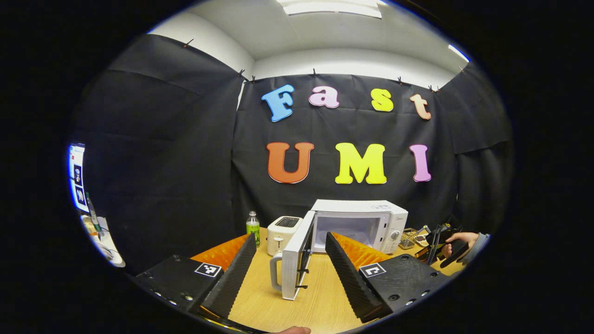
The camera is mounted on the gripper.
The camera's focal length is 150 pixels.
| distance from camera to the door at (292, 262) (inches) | 8.3 |
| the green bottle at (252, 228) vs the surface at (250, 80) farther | surface at (250, 80) |
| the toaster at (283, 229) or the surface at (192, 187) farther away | surface at (192, 187) |
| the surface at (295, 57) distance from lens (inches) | 54.1 |
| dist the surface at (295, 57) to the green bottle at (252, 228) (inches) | 81.2 |
